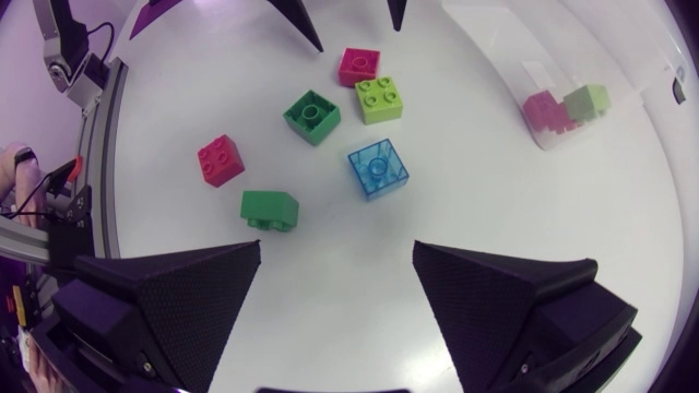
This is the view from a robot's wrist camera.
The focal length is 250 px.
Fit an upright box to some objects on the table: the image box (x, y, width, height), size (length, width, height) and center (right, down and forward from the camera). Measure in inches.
- green toy brick: [240, 191, 59, 40], [1.3, 0.9, 1.2], [-2.1, 0.5, 6.7] in
- green toy brick: [284, 91, 57, 55], [1.4, 1.4, 0.9], [-1.1, -2.4, 7.5] in
- green toy brick: [355, 76, 48, 48], [1.3, 1.3, 0.9], [0.9, -3.0, 7.5] in

